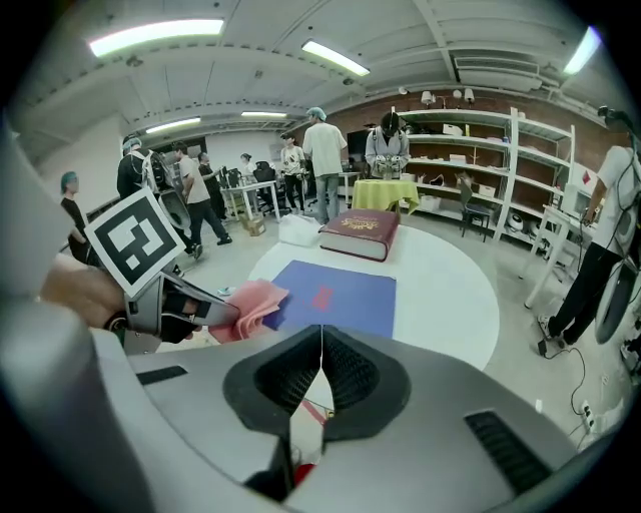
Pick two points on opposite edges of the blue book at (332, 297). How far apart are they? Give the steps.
True size ≈ 16.6 cm
Opposite edges: (288, 294), (394, 302)
Size in the image = √((394 - 288)² + (302 - 294)²) = 106 px
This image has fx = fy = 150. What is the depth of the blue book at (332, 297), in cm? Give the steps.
Depth = focal length × true size / size in the image = 150 × 16.6 / 106 = 23.5 cm
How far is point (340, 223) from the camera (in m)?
0.377
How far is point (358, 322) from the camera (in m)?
0.188
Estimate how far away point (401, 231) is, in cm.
41.4
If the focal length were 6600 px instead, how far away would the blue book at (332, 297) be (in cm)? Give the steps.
Depth = focal length × true size / size in the image = 6600 × 16.6 / 106 = 1033.6 cm
